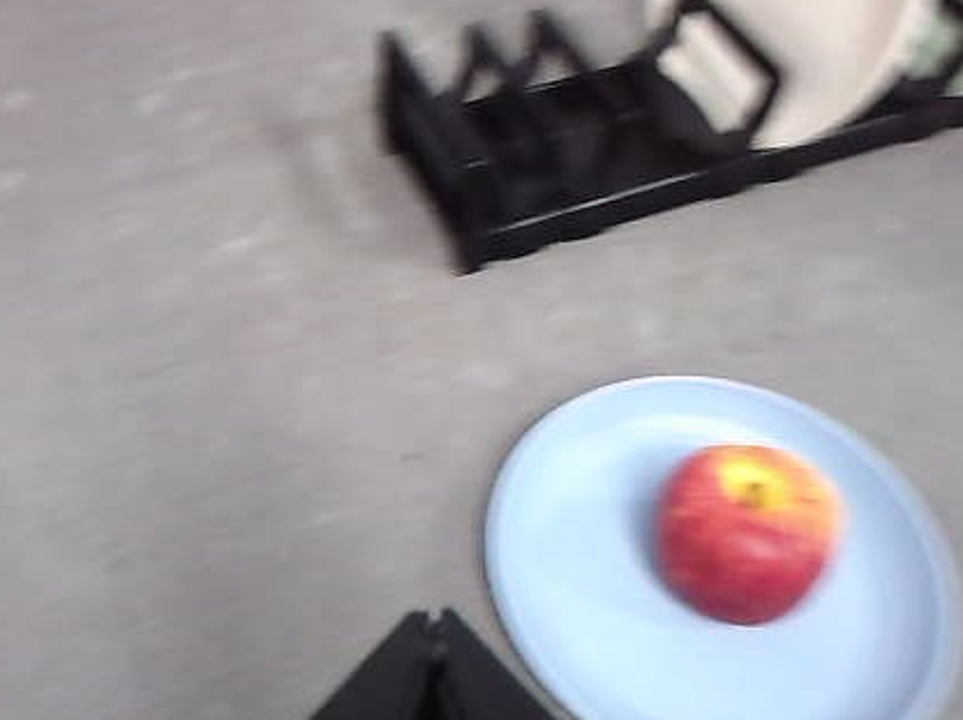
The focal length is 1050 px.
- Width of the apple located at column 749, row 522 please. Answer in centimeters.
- 7.2 cm
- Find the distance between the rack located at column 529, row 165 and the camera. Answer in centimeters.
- 59.8 cm
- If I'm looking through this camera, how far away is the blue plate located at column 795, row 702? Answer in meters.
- 0.440 m
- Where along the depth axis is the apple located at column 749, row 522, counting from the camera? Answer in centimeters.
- 43.1 cm
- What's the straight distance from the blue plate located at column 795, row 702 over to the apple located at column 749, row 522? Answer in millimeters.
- 80 mm
